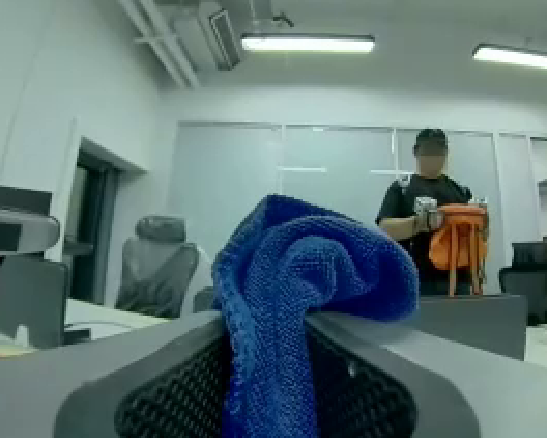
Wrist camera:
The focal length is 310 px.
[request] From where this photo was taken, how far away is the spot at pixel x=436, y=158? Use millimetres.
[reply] 1571
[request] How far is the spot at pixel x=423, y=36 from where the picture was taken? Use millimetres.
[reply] 2858
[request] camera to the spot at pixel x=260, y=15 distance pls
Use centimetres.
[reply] 287.5
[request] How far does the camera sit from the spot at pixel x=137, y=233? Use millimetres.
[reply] 1762
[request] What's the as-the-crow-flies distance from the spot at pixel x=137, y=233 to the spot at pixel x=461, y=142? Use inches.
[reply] 116.7
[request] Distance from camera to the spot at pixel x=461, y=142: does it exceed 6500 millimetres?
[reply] No
